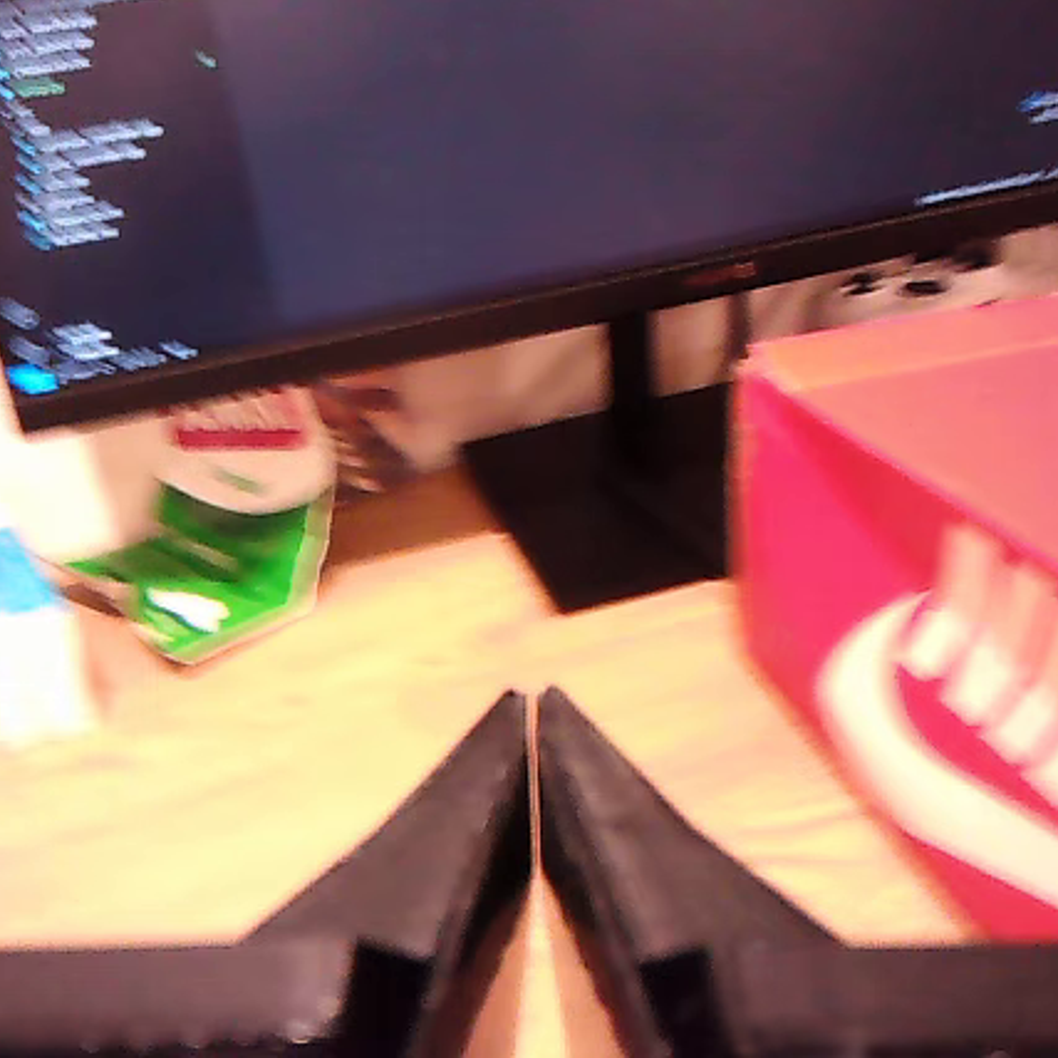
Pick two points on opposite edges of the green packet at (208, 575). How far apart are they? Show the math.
Real span ≈ 11.9 cm
Edges: (70, 571), (318, 579)
Span in pixels = √((318 − 70)² + (579 − 571)²) = 248 px
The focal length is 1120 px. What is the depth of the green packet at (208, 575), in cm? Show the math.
Distance from the camera = focal length × real span ÷ span in pixels = 1120 × 11.9 ÷ 248 = 53.7 cm
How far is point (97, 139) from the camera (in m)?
0.39
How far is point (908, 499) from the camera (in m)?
0.30
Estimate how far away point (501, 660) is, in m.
0.44
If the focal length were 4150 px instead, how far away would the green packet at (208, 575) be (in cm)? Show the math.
Distance from the camera = focal length × real span ÷ span in pixels = 4150 × 11.9 ÷ 248 = 199.1 cm
